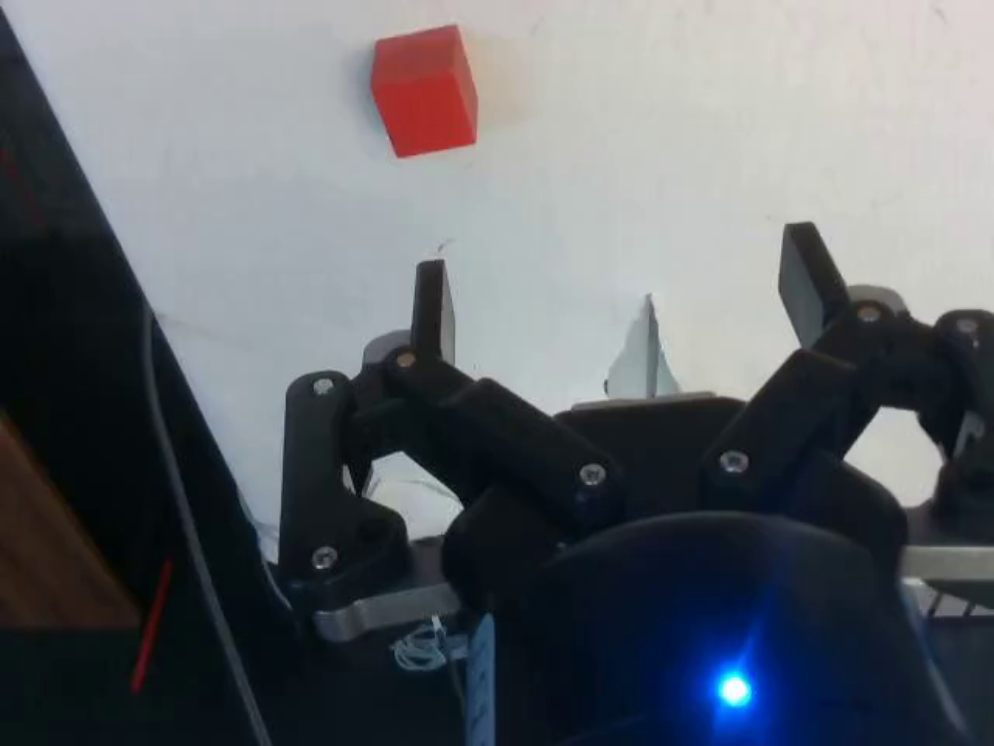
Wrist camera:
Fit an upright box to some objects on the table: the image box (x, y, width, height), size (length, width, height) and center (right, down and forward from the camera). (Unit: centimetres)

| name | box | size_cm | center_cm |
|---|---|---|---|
| red cube | [371, 25, 106, 132] | [5.2, 5.0, 5.3] | [-3.8, -16.5, 55.0] |

